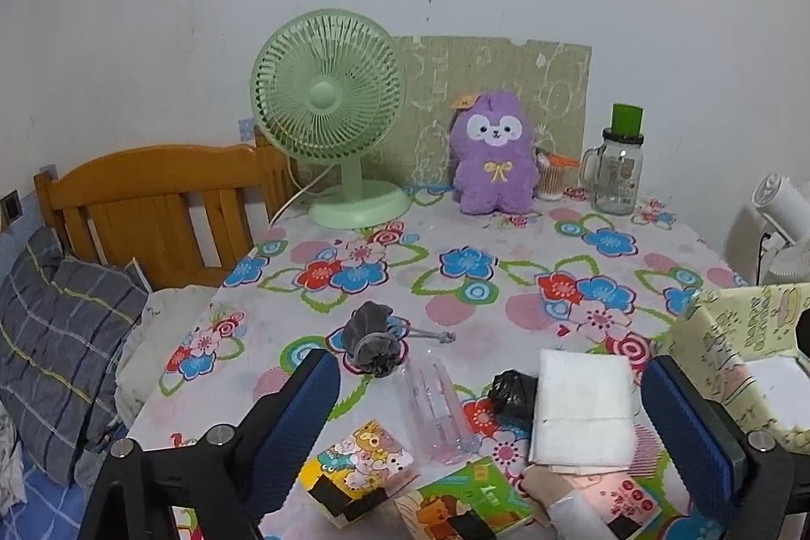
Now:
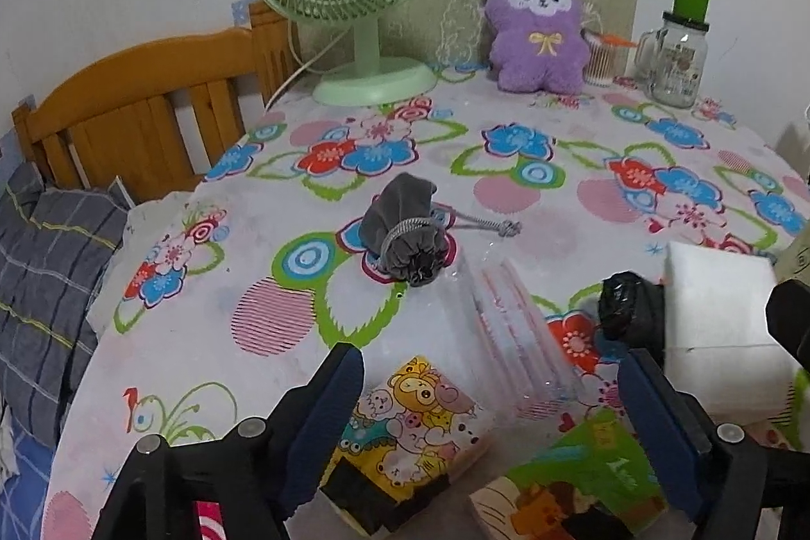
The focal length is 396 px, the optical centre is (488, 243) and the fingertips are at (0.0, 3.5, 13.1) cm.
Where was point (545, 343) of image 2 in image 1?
[455, 417]
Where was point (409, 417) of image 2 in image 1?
[363, 453]
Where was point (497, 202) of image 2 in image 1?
[441, 317]
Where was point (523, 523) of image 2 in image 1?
[423, 516]
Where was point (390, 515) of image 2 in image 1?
[347, 508]
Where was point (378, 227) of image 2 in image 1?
[353, 336]
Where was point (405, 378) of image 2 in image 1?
[363, 432]
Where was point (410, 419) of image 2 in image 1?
[364, 455]
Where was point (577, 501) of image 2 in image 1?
[458, 508]
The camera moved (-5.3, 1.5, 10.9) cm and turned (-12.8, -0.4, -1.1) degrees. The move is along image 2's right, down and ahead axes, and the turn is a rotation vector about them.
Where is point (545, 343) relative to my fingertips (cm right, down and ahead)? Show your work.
In image 1: (455, 417)
Lens distortion: small
Without the rotation = (455, 417) rotated by (12.8, 0.4, 1.1) degrees = (458, 319)
Shift in x = 458 - 545 = -87 px
Pixels from centre = 458 - 488 = -30 px
Depth = (focal length × move right - pixels from centre × move ahead) / shift = (396 × (-5.3) - (-30) × 10.9) / (-87) = (-2098.8 - (-327)) / (-87) = -1771.8 / (-87) = 20.4 cm
Right of the camera ≈ 3.0 cm
Down from the camera ≈ 5.3 cm
From the fingertips = (right, down, depth) - fingertips = (3.0, 5.3, 20.4) - (0.0, 3.5, 13.1) = (3.0, 1.8, 7.3) cm
Between the fingers? no
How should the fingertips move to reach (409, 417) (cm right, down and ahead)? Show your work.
In image 1: (363, 453)
Lens distortion: too large to triangulate
Estimated depth ≈ 14.8 cm
Right of the camera ≈ -3.2 cm
Down from the camera ≈ 7.1 cm
From the fingertips = (right, down, depth) - fingertips = (-3.2, 7.1, 14.8) - (0.0, 3.5, 13.1) = (-3.2, 3.6, 1.7) cm
Between the fingers? no
